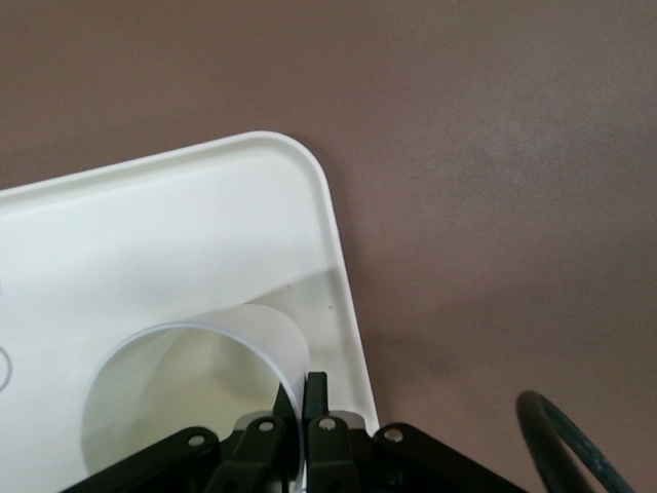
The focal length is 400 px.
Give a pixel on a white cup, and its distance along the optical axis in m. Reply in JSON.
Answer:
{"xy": [186, 395], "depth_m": 0.182}

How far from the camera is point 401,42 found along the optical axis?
199 millimetres

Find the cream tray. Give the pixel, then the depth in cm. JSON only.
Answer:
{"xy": [204, 216], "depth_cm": 20.4}

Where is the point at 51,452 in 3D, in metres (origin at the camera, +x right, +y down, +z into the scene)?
(-0.152, 0.111, 0.215)

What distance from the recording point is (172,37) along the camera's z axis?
0.661 ft

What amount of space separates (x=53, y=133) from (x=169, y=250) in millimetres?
87

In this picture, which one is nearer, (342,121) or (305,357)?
(305,357)

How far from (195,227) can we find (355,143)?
3.66 inches

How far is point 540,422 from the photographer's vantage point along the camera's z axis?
0.351ft

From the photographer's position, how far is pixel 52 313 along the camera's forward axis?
21.0 cm

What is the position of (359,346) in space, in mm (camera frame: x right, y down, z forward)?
(15, 50, 200)

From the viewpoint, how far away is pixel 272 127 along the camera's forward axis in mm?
203

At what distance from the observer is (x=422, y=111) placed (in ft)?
0.66

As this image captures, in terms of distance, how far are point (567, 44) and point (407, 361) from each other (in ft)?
0.59

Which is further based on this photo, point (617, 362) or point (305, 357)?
point (617, 362)

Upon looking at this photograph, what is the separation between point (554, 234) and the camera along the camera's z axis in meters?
0.20

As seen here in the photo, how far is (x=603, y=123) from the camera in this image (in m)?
0.20

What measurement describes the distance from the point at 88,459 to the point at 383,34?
21.9cm
